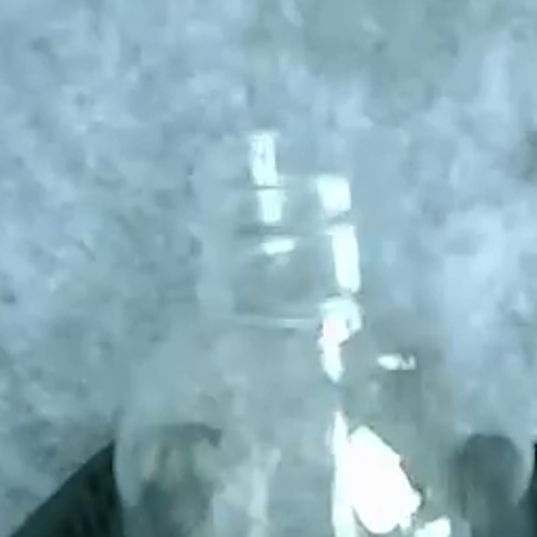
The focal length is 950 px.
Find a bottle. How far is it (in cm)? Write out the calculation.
Location: (313, 527)
Opposite edges: (117, 453), (531, 453)
Span in the image = 531 - 117 = 414 px
Physical span ~ 4.8 cm
Distance from the camera = focal length * physical span / span in the image = 950 * 4.8 / 414 = 11.0 cm
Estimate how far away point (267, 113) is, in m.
0.101
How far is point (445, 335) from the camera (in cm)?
10.6
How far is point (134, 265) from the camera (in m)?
0.109
